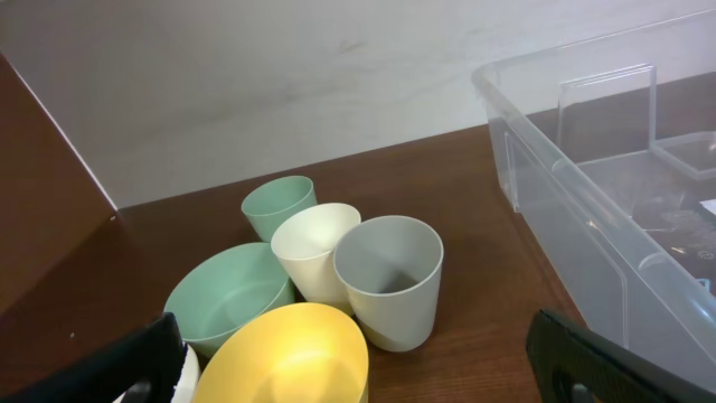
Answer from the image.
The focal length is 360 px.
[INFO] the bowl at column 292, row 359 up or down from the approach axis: Down
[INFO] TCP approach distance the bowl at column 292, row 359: 13.4 centimetres
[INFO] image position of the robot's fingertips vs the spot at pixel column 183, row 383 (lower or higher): Higher
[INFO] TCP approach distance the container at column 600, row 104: 34.3 centimetres
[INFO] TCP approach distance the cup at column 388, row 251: 17.2 centimetres
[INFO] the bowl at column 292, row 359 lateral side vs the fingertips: Left
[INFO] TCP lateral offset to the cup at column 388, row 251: Right by 2.4 centimetres
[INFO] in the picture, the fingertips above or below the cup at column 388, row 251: Below
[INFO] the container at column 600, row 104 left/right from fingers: Right by 27.2 centimetres
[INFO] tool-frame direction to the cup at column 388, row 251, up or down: Down
